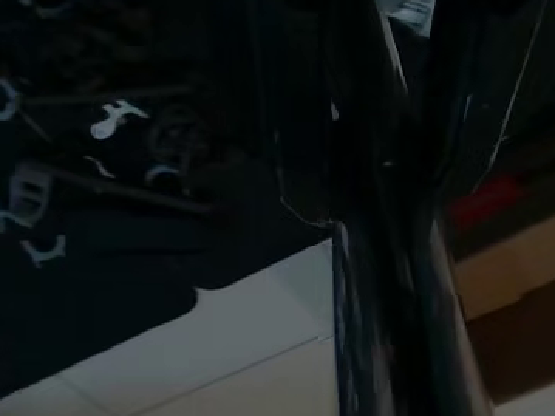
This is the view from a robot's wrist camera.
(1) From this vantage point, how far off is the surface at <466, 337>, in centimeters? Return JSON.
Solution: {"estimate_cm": 7.1}
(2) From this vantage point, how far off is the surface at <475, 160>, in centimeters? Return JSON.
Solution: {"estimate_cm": 8.0}
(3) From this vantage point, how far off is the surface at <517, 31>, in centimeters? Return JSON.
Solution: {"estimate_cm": 6.6}
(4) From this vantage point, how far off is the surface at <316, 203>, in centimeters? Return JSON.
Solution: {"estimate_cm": 9.2}
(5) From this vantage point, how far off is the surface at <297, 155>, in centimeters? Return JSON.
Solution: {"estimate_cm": 8.4}
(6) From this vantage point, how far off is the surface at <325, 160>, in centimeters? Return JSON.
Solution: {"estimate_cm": 8.5}
